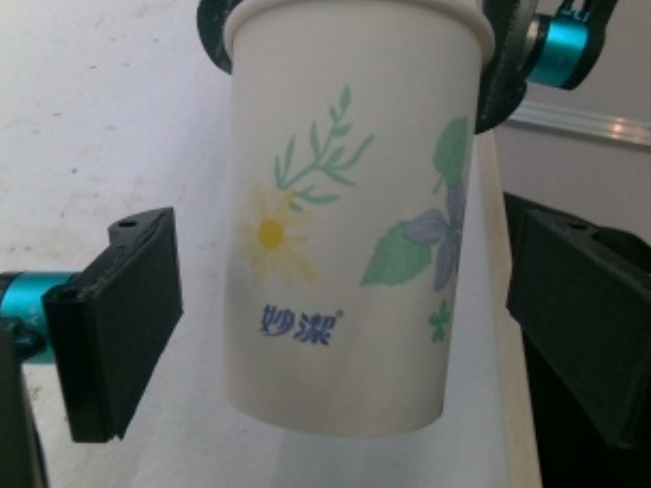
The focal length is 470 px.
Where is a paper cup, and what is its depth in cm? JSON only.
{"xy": [343, 221], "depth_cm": 7.3}
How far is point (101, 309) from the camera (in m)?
0.071
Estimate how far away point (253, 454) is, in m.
0.157
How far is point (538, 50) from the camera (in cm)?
10.8
